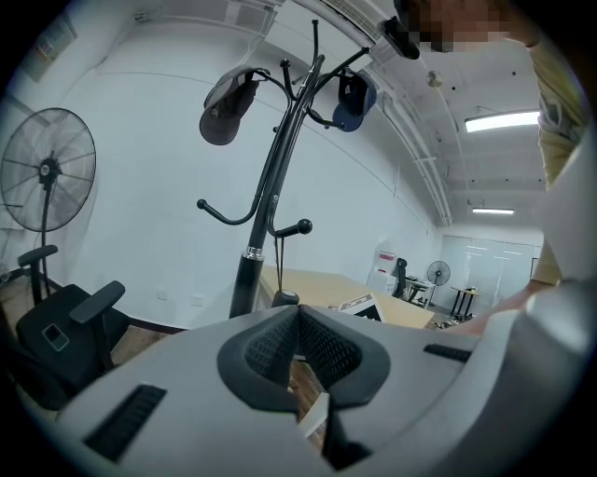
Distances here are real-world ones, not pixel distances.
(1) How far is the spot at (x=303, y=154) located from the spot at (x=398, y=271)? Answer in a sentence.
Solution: In the real scene, the spot at (x=303, y=154) and the spot at (x=398, y=271) are separated by 2.46 metres, point to point.
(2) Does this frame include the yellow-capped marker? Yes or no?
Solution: No
